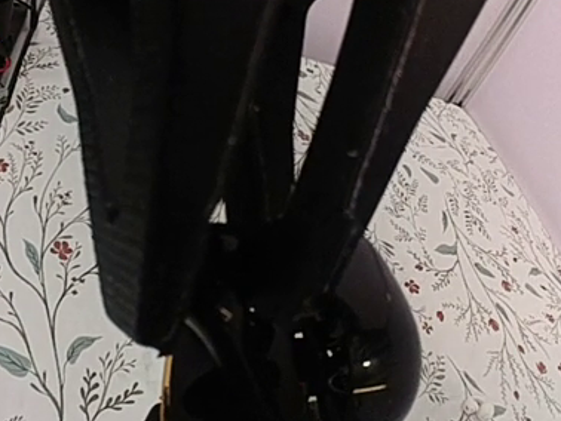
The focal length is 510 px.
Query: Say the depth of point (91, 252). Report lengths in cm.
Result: 34.3
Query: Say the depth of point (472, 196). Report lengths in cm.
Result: 64.3
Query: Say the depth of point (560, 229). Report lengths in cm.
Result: 68.4
